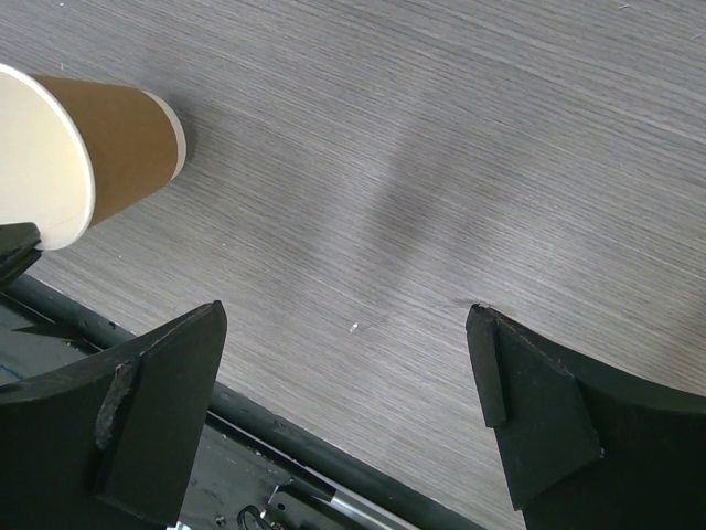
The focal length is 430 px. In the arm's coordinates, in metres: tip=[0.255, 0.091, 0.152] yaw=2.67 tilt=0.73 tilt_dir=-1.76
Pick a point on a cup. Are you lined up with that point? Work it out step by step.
Cup: at (89, 148)
Going straight down, the gripper lands at: (401, 254)
Offset right in the picture ≈ -0.131 m
Offset up in the picture ≈ 0.060 m
Picture right, in the arm's axes = (cos(yaw), sin(yaw)) = (cos(2.67), sin(2.67)) = (-0.891, 0.454)
Picture up, in the arm's axes = (-sin(yaw), cos(yaw)) = (-0.454, -0.891)
Move = offset right × picture right + offset up × picture up = -0.131 × (-0.891, 0.454) + 0.060 × (-0.454, -0.891) = (0.089, -0.113) m
Goal = tip + move = (0.255, 0.091) + (0.089, -0.113) = (0.344, -0.022) m
Length of the move = √(0.089² + (-0.113)²) = 0.144 m
Lined up (within 0.02 m)? 0.144 ≥ 0.02, so no
